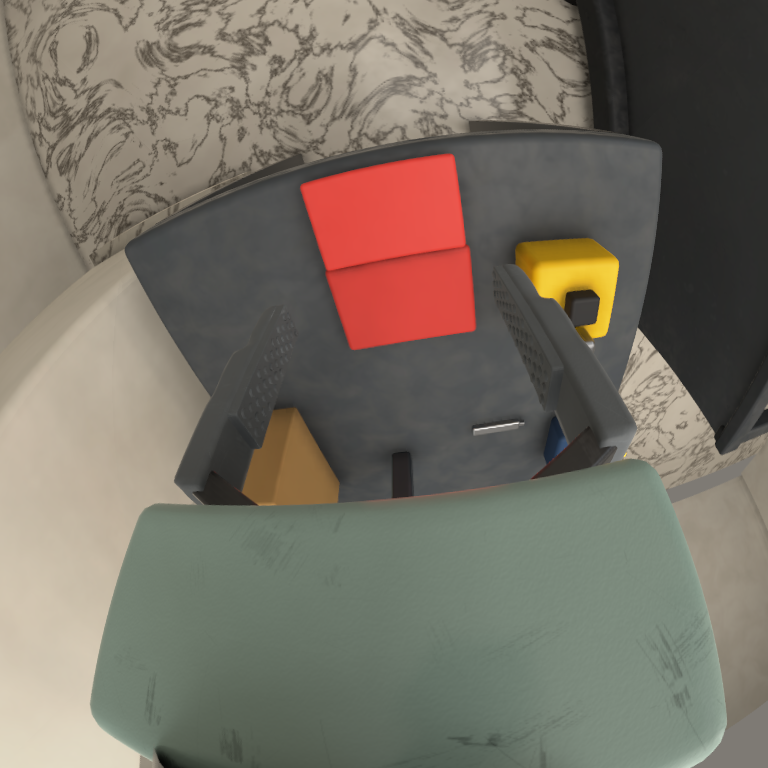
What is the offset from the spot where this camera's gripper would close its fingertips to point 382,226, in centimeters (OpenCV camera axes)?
(-0.4, -10.2, 14.4)

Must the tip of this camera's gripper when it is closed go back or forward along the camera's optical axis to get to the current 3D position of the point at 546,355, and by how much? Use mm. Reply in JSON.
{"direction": "back", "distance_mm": 52}

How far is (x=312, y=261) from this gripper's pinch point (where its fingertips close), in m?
0.219

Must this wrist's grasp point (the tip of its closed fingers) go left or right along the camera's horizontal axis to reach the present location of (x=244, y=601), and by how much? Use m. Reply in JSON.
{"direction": "left", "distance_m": 0.020}

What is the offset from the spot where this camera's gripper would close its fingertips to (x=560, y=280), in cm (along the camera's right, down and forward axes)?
(15.0, -5.7, 13.1)

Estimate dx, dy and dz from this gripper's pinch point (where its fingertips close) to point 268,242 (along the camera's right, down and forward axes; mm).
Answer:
(-114, -104, 173)

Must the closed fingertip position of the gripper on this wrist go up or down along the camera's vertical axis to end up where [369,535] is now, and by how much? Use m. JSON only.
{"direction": "down", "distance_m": 0.051}

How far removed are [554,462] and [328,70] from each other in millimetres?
1146

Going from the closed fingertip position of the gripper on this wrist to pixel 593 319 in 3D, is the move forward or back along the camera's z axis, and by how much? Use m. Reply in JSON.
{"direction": "forward", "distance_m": 0.136}

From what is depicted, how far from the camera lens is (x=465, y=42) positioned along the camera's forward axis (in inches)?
24.81

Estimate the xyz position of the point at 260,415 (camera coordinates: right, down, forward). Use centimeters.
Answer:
(-3.7, 0.9, 9.9)

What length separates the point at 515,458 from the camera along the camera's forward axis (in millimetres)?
540

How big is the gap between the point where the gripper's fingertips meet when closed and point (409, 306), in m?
0.215

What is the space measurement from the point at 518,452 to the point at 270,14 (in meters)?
1.314

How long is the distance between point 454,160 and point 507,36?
3.166 feet

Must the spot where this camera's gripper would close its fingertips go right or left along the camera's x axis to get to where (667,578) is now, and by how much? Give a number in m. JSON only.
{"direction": "right", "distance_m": 0.030}

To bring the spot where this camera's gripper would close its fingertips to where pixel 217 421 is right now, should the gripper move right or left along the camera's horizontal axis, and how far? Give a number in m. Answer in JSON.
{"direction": "left", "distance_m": 0.047}

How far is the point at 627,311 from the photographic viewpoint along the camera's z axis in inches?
13.49

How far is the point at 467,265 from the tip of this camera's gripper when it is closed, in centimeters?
20.8

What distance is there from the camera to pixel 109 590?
28.2cm
